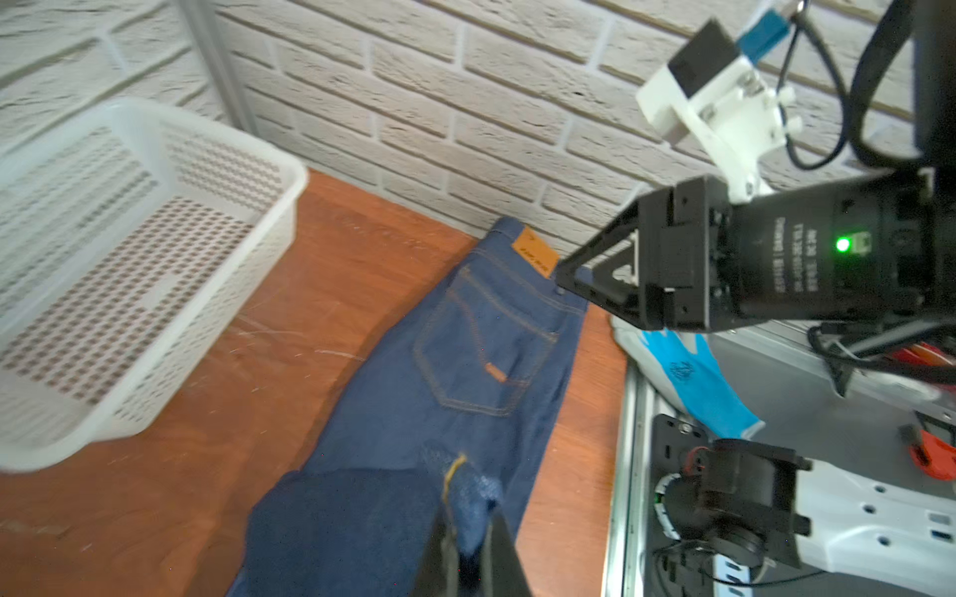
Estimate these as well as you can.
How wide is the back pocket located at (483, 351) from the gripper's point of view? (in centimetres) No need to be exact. 15
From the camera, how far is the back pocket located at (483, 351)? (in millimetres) 436
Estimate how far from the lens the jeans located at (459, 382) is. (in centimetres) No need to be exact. 41
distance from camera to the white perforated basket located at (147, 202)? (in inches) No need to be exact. 18
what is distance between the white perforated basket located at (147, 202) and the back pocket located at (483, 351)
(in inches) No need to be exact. 20
